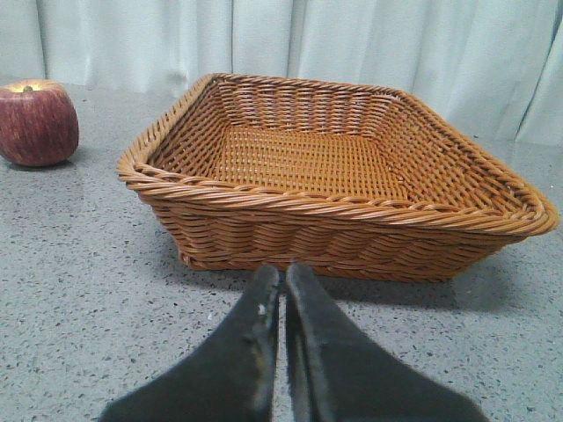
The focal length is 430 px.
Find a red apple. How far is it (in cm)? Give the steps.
Pixel: (38, 123)
Edge pixels: (39, 79), (39, 166)
Size in pixels = 166 - 79 = 87 px
Real size: about 7.4 cm
Distance from the camera = focal length * real size / size in pixels = 430 * 7.4 / 87 = 36.6 cm
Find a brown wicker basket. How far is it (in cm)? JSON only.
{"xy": [334, 216], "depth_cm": 21.4}
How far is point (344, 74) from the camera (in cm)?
61.8
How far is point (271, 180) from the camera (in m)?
0.371
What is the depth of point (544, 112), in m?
0.618
